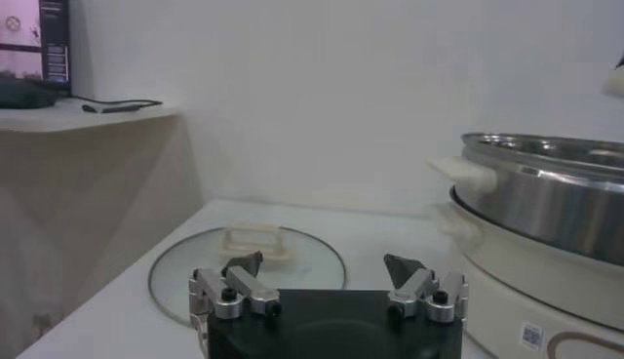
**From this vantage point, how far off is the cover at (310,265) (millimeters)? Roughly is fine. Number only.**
497

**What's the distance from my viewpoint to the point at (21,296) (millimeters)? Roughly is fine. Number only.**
892

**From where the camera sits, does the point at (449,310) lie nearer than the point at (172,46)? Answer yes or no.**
Yes

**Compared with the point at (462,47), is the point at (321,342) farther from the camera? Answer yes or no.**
No

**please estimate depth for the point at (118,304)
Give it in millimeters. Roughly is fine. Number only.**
384

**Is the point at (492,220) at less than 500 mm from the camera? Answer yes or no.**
Yes

